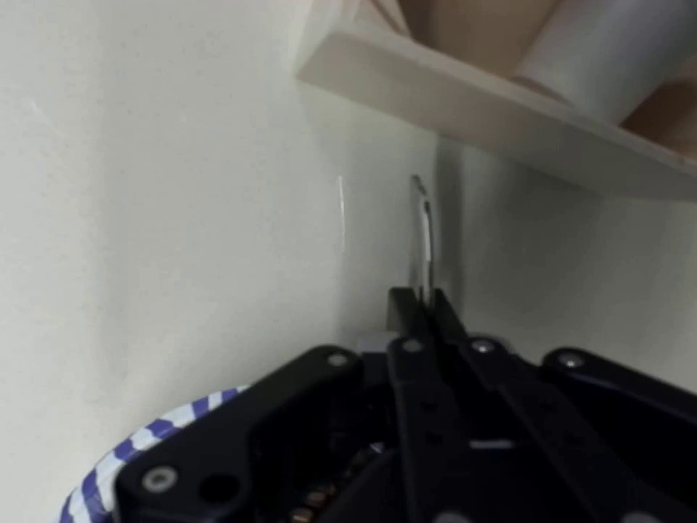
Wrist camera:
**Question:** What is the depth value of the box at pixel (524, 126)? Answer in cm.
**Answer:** 15.1 centimetres

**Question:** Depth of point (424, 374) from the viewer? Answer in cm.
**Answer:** 11.6 centimetres

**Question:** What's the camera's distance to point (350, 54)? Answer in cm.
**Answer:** 13.3 centimetres

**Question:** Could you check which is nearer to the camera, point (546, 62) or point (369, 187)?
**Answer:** point (546, 62)

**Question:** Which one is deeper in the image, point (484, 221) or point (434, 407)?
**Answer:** point (484, 221)

